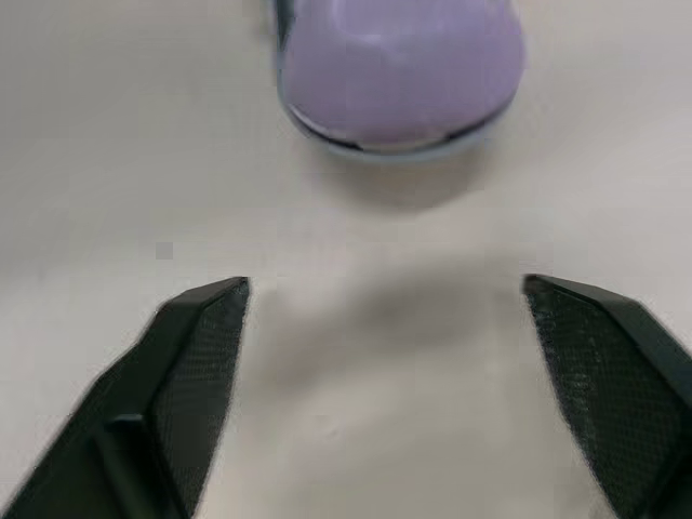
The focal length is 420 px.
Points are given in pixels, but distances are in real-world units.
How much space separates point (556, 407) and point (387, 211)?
0.202 feet

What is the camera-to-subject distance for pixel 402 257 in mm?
110

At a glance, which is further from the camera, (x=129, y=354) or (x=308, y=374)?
(x=308, y=374)

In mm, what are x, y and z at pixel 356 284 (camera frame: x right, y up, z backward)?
(1, -7, -110)

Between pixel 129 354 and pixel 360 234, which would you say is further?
pixel 360 234

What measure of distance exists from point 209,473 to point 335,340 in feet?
0.14

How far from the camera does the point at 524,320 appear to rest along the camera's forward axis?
0.10 m

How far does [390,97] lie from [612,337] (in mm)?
60

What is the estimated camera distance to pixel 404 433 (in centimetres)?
9.9

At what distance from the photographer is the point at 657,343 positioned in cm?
6.6

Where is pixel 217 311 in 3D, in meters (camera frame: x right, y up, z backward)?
(-0.025, -0.010, -0.081)

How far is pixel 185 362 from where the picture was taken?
2.60 inches

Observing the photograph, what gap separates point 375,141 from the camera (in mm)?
94

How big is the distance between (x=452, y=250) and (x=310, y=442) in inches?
2.29

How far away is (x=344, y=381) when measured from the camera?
0.10m

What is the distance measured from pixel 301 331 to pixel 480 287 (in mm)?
46

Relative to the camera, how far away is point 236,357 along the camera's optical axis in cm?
9.6

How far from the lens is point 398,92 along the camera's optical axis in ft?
0.28

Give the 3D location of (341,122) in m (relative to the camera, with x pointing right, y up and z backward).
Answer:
(-0.002, 0.029, -0.090)

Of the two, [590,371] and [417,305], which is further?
[417,305]

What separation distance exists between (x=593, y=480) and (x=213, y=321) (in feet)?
0.28
